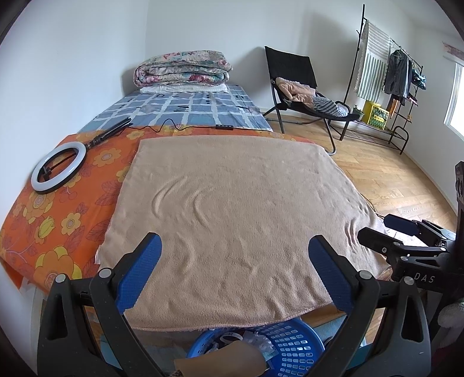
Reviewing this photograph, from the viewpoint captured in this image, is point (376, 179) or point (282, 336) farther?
point (376, 179)

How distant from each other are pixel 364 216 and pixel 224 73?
124.7 centimetres

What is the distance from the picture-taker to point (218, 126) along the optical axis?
64.8 cm

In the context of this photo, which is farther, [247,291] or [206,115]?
[206,115]

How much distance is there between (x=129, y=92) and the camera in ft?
3.811

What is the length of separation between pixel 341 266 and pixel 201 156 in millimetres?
447

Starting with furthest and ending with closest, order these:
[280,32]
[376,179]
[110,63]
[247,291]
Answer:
[280,32] → [376,179] → [110,63] → [247,291]

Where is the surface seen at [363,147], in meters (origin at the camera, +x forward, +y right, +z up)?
(1.571, 1.429, 0.433)

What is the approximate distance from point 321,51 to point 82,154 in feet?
7.225

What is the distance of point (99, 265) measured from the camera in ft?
0.759

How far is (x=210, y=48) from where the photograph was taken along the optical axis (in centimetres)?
135.2

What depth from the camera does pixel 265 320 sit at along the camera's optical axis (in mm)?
214

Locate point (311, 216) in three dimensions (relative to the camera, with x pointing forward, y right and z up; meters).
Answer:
(0.368, 0.174, -0.063)

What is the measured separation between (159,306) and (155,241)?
179mm

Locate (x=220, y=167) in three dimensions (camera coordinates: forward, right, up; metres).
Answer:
(0.458, -0.028, 0.054)

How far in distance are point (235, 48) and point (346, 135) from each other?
146.1 cm

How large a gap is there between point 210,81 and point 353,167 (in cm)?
129.1

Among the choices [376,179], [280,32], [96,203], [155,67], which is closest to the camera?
[96,203]

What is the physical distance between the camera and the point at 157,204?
34.1 centimetres

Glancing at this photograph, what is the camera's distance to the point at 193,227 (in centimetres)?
31.7

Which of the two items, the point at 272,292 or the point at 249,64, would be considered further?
the point at 249,64

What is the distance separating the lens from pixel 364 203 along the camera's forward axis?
0.434m

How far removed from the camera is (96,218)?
30.2 cm
